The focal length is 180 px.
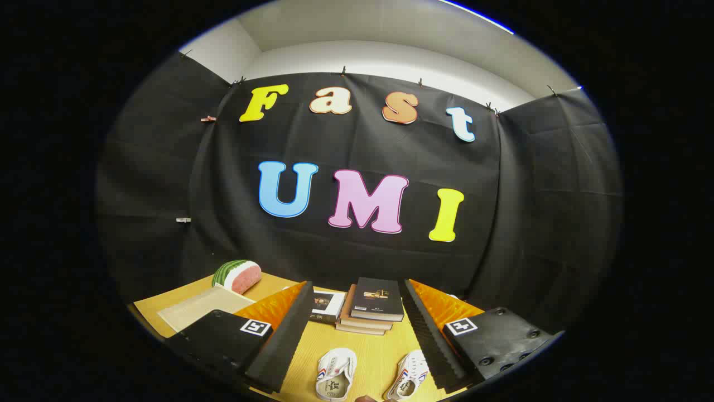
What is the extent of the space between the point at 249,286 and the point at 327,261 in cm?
42.8

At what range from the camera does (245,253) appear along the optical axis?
34.74 inches

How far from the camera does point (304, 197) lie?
0.884 metres

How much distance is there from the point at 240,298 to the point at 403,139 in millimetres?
1026

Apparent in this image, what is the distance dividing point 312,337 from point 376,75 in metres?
1.539

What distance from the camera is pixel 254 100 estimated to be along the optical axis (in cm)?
84.9

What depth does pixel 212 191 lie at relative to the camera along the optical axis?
2.838ft

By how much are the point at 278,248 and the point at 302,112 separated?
0.878m

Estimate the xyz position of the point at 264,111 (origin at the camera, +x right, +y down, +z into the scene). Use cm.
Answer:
(-60.1, -67.7, 85.8)

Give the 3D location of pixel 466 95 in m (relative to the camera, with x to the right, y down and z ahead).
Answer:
(0.740, -0.923, 0.900)

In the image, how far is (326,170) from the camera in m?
0.880

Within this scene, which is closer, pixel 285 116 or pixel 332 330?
pixel 332 330

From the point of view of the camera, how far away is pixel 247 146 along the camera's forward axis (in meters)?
0.866

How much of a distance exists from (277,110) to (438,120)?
0.954 metres

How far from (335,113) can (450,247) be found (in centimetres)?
105.6

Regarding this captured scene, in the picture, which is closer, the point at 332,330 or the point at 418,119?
the point at 332,330

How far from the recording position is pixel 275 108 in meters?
0.859

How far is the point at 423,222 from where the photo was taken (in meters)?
0.902

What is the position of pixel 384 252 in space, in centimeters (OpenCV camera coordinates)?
(11.0, 26.0, 90.3)

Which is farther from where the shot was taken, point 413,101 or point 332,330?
point 413,101

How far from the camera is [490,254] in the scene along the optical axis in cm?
90.0
